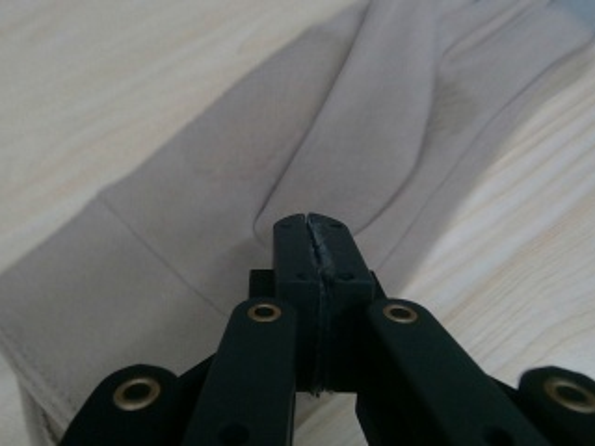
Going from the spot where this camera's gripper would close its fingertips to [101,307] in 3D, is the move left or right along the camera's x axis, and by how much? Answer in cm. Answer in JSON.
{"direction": "left", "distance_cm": 6.3}

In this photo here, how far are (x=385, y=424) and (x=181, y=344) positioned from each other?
0.053 meters

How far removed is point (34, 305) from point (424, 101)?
15.1 cm

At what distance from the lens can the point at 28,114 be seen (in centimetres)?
15.5

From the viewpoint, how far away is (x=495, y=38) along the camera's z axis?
0.569ft

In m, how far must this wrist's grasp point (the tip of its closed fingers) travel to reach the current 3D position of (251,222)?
0.019

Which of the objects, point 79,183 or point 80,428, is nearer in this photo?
point 80,428

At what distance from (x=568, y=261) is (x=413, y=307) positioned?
83 mm

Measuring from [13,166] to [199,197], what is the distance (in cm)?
7.6

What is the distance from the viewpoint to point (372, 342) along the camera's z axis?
7.0 cm

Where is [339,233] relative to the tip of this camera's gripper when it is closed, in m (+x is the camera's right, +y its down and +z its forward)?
(0.007, -0.005, -0.018)

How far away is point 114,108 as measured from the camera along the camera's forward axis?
15.6 centimetres

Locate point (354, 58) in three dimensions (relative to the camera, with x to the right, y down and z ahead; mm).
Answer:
(23, -67, 164)

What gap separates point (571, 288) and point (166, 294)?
119mm

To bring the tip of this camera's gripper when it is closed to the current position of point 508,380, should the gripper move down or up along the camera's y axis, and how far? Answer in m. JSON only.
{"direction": "down", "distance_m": 0.036}

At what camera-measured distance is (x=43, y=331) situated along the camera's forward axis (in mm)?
118

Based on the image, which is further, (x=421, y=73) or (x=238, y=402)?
(x=421, y=73)

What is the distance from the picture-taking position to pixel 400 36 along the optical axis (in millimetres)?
170

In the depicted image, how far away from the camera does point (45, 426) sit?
0.095 m

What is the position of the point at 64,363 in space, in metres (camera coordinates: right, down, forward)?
(-0.057, 0.034, 0.094)

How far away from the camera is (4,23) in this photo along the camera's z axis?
0.180 metres

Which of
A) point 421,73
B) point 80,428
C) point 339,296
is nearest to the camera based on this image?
point 80,428

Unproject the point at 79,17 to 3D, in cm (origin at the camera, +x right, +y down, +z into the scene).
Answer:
(-10.2, -9.6, 18.1)

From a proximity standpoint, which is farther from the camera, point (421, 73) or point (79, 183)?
point (421, 73)

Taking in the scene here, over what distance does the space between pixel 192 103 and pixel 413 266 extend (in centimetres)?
10.3

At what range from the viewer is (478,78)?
0.163 meters

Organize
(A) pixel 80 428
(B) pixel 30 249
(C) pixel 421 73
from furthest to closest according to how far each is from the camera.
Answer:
(C) pixel 421 73 → (B) pixel 30 249 → (A) pixel 80 428
